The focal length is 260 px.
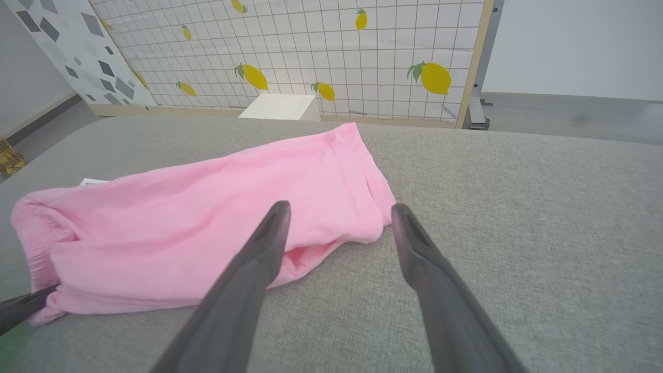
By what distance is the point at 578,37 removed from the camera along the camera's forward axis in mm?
656

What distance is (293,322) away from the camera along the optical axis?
166mm

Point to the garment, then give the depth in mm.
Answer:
[206, 206], 230 mm

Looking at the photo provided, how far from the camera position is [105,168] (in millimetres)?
329

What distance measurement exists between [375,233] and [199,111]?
3.669 ft

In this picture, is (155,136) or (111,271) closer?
(111,271)

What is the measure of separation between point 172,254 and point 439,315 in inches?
8.01

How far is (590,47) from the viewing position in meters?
0.66

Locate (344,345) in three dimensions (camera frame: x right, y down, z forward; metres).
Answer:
(0.008, 0.097, 0.153)

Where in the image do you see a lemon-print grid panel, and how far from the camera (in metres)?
[311, 51], 0.749 metres

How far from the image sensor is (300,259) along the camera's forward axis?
0.19 m

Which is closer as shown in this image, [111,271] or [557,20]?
[111,271]

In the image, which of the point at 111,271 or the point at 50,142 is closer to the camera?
the point at 111,271

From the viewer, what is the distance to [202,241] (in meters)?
0.21

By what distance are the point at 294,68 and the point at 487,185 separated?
733 mm

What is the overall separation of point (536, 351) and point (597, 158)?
21.2 centimetres

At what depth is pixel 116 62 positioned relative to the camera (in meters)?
1.00

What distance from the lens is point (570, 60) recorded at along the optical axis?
0.70m

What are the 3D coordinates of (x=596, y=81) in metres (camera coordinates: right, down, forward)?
(0.778, -0.305, 0.715)
